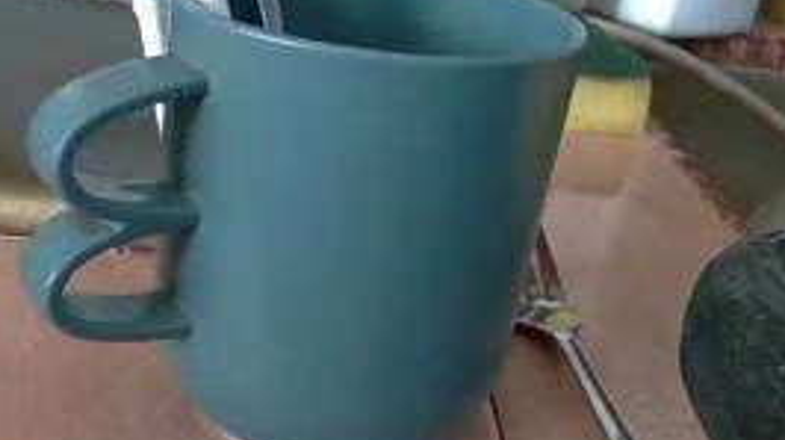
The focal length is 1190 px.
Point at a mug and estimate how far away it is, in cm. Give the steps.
Location: (340, 208)
Opposite edges: (31, 134), (524, 257)
Span in pixels = sqrt((524 - 31)^2 + (257 - 134)^2) = 508 px
Actual span: about 10.2 cm
Depth = focal length * actual span / span in pixels = 1190 * 10.2 / 508 = 23.9 cm
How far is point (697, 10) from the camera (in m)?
0.620
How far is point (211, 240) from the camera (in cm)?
23.3
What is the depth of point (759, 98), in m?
0.622
